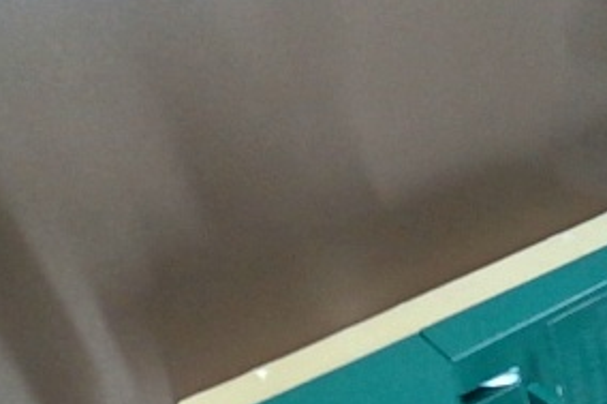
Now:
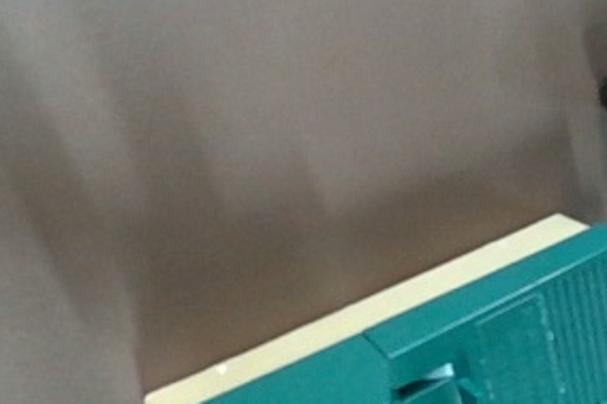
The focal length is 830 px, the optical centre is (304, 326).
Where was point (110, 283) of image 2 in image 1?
[141, 277]
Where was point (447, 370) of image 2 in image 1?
[513, 375]
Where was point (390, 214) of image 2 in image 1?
[447, 203]
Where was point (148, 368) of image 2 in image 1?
[180, 374]
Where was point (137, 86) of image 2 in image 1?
[175, 56]
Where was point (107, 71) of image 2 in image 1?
[142, 39]
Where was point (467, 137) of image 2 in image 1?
[532, 118]
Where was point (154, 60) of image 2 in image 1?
[194, 28]
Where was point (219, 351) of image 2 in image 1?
[259, 353]
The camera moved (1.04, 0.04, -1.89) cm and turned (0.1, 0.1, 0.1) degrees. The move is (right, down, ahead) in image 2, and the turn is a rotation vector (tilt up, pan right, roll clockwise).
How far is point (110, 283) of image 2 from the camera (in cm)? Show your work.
In image 1: (141, 277)
Lens distortion: small
With the camera's turn undone = (141, 277) rotated by (-0.1, -0.1, -0.1) degrees = (139, 279)
Shift in x = 139 - 110 = 29 px
Pixels from centre = 139 - 304 = -165 px
Depth = (focal length * move right - pixels from centre * move ahead) / shift = (830 * 1.04 - (-165) * (-1.89)) / 29 = (863.2 - 311.85) / 29 = 551.35 / 29 = 19.0 cm
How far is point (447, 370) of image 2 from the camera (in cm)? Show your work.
In image 1: (513, 375)
Lens distortion: small
With the camera's turn undone = (513, 375) rotated by (-0.1, -0.1, -0.1) degrees = (512, 376)
Shift in x = 512 - 447 = 65 px
Pixels from centre = 512 - 304 = 208 px
Depth = (focal length * move right - pixels from centre * move ahead) / shift = (830 * 1.04 - 208 * (-1.89)) / 65 = (863.2 - (-393.12)) / 65 = 1256.32 / 65 = 19.3 cm
